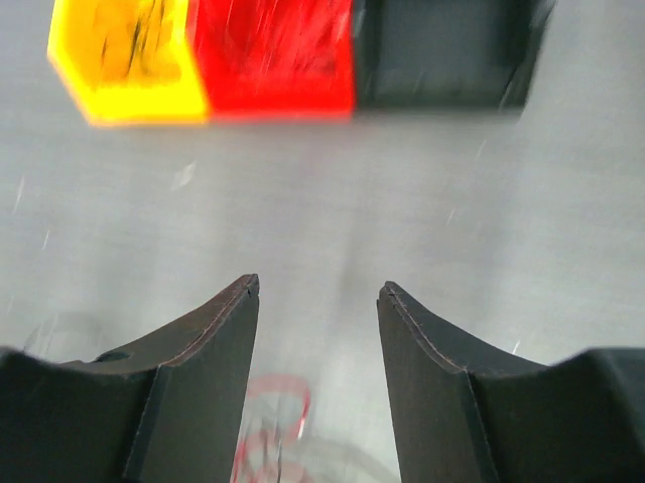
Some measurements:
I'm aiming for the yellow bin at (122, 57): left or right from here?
left
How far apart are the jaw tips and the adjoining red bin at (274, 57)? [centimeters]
approx. 26.7 cm
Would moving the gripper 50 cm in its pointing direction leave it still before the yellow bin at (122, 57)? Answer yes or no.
no
